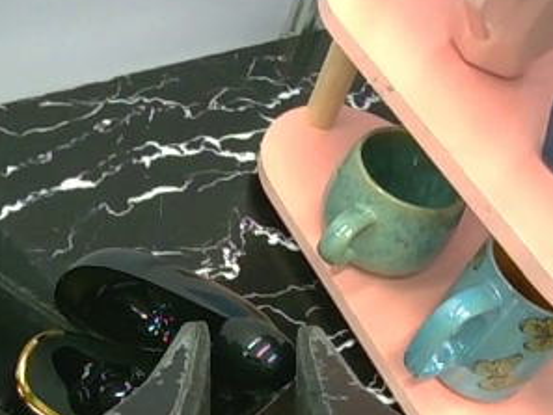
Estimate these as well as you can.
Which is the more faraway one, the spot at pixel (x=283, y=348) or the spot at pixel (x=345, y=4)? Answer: The spot at pixel (x=345, y=4).
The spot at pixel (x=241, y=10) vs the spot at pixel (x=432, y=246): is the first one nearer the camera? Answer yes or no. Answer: No.
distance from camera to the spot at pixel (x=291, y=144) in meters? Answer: 0.665 meters.
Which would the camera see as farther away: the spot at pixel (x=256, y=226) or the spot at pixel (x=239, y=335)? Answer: The spot at pixel (x=256, y=226).
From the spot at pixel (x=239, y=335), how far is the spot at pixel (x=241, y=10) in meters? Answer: 0.722 meters.
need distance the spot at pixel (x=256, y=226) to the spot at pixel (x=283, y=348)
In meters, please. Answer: 0.489 meters.
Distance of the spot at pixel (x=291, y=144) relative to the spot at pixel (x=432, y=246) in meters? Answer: 0.177 meters.
